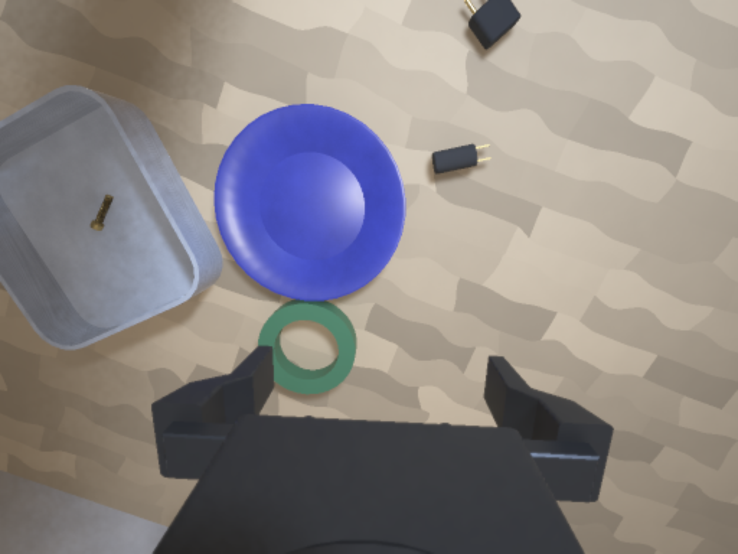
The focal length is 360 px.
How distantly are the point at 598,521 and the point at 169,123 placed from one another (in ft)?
2.403

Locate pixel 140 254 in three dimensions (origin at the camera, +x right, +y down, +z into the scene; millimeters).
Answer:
(-269, -26, 423)

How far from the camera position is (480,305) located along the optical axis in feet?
1.381

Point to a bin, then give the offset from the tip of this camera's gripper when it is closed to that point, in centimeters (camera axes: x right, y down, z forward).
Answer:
[62,202], offset (-35.5, -12.2, 27.2)

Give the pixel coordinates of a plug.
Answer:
(456, 159)

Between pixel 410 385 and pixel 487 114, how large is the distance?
1.058 feet

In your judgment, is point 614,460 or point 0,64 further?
point 614,460

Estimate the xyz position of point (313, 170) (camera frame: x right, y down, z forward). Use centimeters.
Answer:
(-6.0, -11.5, 38.9)

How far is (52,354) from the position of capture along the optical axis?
46.5cm

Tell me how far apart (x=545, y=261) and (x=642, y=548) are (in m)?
0.440

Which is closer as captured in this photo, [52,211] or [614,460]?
[52,211]

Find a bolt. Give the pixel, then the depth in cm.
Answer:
(101, 214), 40.4 cm

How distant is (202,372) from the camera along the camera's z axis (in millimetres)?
461

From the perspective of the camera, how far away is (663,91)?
0.357 meters

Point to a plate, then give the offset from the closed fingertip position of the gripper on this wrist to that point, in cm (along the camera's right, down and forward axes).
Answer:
[309, 202], offset (-7.0, -11.9, 25.8)

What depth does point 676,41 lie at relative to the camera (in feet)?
1.136

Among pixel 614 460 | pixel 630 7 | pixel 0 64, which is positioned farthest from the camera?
pixel 614 460

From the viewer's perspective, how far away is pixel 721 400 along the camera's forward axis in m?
0.436

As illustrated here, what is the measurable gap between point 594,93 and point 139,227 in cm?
51.1

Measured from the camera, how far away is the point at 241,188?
0.390 meters

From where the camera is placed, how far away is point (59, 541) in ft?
1.525
